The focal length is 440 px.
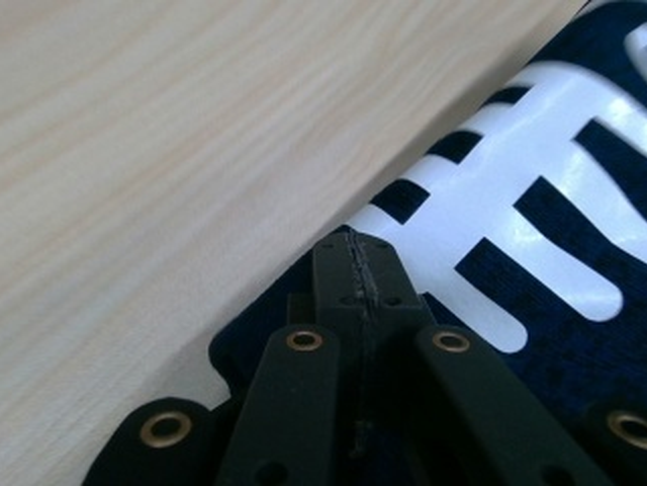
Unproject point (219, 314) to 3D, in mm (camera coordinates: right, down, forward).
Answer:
(-29, 20, 123)

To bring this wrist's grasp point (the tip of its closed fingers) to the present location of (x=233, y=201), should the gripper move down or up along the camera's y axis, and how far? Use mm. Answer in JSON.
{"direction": "up", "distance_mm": 21}

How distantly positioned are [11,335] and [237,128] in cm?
9.3

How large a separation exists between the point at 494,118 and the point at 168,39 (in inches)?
4.95

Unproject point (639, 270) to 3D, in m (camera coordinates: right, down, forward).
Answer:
(0.089, 0.008, 0.125)

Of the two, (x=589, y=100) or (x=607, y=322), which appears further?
(x=589, y=100)

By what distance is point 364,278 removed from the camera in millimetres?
89

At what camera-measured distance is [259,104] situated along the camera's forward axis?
0.528 feet

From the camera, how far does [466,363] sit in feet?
0.22

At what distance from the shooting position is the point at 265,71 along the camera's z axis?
0.555 feet

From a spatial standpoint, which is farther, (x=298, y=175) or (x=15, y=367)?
(x=298, y=175)

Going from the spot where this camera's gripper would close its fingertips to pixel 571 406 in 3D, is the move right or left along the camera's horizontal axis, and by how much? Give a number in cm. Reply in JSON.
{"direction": "right", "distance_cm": 5.1}

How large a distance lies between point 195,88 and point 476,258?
0.379 feet

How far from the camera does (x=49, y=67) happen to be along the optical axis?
0.511ft

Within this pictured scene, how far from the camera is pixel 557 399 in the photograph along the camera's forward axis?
0.10m

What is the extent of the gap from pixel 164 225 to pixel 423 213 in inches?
3.02

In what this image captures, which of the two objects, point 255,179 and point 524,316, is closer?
point 524,316

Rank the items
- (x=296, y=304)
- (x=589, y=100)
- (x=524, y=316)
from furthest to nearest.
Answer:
(x=589, y=100) → (x=524, y=316) → (x=296, y=304)

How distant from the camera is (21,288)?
0.388 ft

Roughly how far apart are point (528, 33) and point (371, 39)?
0.08 meters

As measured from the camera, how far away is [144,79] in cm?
15.9

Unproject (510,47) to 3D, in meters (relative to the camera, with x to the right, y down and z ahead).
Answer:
(0.084, -0.087, 0.198)

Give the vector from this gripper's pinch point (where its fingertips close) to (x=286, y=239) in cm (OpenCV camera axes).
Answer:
(-1.8, -0.8, 2.3)

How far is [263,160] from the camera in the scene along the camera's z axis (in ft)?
0.49

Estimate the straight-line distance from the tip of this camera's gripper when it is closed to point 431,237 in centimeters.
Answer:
2.4

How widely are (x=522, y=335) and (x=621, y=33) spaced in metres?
0.11

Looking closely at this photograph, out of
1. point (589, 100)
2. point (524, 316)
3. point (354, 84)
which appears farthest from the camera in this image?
point (354, 84)
